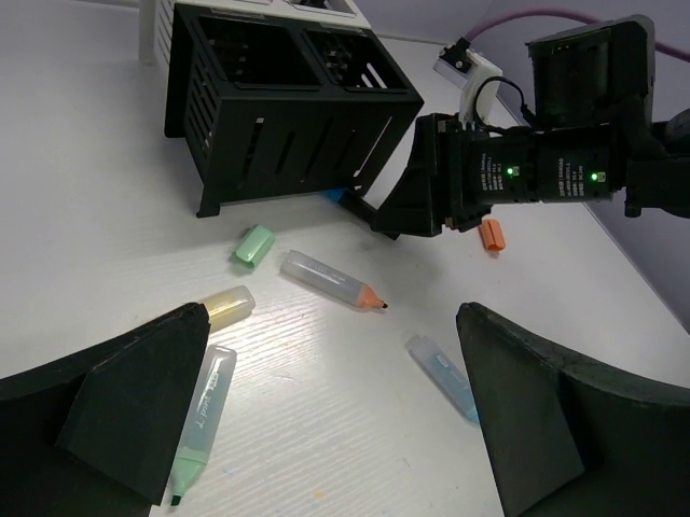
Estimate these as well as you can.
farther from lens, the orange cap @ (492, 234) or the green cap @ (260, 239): orange cap
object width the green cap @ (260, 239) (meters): 0.02
